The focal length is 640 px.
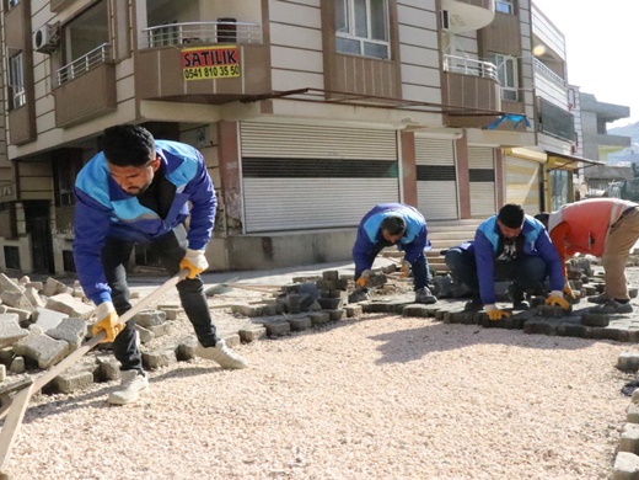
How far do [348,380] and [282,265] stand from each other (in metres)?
8.01

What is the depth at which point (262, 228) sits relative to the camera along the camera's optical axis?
12548mm

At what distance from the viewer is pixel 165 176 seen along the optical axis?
3.58 metres

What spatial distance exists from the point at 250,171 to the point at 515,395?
30.9 feet

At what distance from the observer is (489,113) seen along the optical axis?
15.4m

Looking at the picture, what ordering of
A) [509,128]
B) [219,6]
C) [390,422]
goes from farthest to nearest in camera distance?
[509,128], [219,6], [390,422]

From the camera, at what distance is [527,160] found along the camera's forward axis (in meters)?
21.8

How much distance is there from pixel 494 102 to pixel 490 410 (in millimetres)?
13837

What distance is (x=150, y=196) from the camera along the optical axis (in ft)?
11.7

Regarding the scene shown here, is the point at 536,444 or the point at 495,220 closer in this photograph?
the point at 536,444

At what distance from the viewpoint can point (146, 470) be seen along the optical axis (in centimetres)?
258

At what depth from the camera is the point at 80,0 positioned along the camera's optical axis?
515 inches

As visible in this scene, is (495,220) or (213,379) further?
(495,220)

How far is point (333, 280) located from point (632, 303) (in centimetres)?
308

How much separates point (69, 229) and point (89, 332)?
1241 centimetres

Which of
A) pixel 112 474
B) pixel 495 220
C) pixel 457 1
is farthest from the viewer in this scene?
pixel 457 1

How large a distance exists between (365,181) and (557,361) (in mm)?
10318

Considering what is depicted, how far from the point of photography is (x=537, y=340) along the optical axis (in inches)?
197

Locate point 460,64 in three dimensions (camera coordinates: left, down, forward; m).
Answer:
(-3.80, -4.72, 17.21)

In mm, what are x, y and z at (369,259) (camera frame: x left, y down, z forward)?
(-555, 212, 7113)

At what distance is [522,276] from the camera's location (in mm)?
6036

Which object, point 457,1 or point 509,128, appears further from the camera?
point 509,128

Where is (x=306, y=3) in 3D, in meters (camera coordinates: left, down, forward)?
(0.25, -4.54, 12.25)
